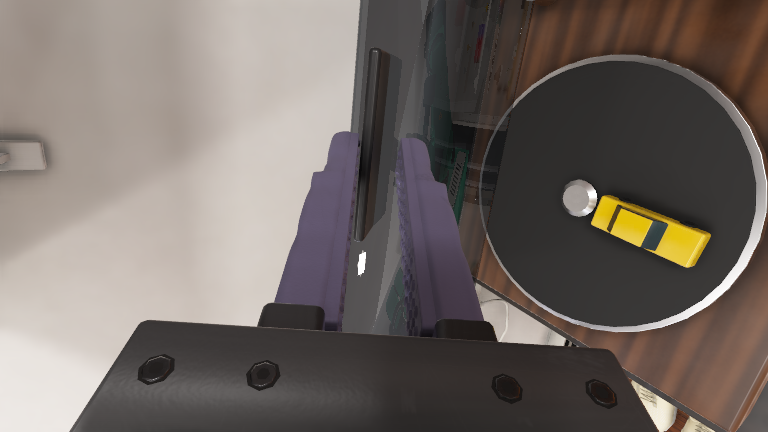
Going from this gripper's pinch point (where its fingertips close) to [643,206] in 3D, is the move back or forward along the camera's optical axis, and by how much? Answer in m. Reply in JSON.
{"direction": "forward", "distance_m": 0.133}

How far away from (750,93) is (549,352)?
0.305 m

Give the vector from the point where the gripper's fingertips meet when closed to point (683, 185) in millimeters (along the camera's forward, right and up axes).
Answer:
(110, 221, -6)

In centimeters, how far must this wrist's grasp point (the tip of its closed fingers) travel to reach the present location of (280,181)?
31.5

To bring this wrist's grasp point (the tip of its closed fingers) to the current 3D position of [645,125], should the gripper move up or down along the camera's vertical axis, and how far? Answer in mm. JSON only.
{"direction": "up", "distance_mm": 42}

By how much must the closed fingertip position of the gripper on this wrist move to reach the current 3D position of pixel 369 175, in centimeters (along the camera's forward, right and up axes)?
(-0.8, -0.4, -1.1)

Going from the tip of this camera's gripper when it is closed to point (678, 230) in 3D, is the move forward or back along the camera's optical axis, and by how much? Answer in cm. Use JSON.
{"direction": "forward", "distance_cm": 10.2}

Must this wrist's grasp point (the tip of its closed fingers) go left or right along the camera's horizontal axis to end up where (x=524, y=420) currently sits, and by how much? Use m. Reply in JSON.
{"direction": "right", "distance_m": 0.023}

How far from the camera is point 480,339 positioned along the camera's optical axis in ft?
0.250

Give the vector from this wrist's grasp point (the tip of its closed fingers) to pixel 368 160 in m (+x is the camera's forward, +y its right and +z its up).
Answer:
(-0.011, -0.004, -0.005)

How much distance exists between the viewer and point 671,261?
0.278 m

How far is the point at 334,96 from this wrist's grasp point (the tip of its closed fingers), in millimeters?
320

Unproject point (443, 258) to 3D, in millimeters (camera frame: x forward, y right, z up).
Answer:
(97, 15, -11)

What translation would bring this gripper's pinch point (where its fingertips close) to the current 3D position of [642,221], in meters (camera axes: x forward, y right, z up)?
(0.114, 0.194, -0.032)

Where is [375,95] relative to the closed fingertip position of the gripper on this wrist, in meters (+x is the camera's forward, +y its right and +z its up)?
(-0.019, -0.001, 0.019)

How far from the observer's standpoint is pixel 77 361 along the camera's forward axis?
396 mm

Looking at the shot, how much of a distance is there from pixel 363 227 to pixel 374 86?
0.192 ft

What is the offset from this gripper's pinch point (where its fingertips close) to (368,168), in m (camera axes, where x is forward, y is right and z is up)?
(-0.009, -0.004, -0.008)

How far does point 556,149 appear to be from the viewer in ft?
1.159
